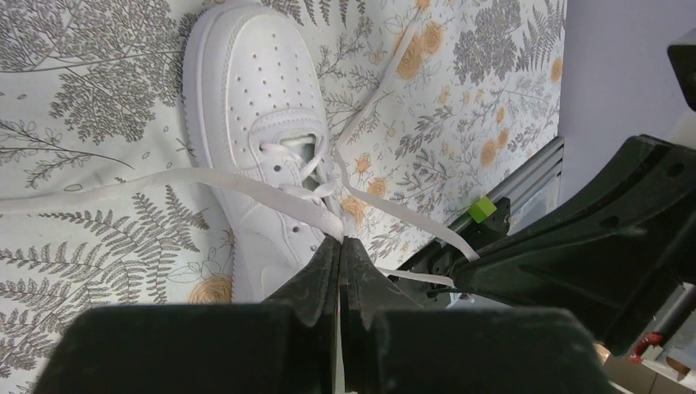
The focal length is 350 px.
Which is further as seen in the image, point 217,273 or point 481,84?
point 481,84

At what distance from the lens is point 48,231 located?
0.679ft

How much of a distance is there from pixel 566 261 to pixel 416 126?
24.4 cm

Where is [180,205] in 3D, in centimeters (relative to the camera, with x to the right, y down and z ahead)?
(-12.1, 0.4, 25.1)

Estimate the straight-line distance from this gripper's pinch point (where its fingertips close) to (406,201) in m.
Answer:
0.275

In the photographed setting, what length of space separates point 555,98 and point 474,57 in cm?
27.0

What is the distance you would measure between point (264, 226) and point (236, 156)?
0.047 meters

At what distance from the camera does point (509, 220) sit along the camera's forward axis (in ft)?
1.909

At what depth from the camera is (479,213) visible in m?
0.509

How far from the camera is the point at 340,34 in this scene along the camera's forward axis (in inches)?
11.78

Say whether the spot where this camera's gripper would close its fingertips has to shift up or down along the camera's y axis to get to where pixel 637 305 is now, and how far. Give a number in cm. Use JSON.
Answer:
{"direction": "down", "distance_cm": 3.2}

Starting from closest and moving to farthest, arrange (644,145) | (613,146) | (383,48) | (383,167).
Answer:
(644,145)
(383,48)
(383,167)
(613,146)

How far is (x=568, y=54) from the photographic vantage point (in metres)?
0.596

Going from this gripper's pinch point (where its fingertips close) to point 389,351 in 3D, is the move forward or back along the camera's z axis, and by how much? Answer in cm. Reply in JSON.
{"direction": "back", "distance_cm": 11.9}

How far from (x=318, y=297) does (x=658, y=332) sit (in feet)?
0.585

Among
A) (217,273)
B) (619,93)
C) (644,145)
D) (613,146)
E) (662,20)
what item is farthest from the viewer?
(613,146)

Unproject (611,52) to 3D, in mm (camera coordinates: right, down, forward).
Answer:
(417, -237, 557)

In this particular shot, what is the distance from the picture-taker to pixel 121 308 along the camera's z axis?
0.106ft

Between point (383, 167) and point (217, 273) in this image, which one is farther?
point (383, 167)

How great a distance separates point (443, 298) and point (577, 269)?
0.362 meters

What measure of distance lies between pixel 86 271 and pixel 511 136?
544 mm

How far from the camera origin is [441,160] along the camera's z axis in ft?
1.440

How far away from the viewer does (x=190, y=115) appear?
0.217 metres

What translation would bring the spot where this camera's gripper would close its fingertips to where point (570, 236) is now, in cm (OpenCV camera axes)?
(11.2, -0.1, 2.5)

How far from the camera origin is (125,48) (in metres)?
0.207

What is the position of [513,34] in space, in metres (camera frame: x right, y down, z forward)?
(0.219, -0.223, 0.468)

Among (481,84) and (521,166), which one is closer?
(481,84)
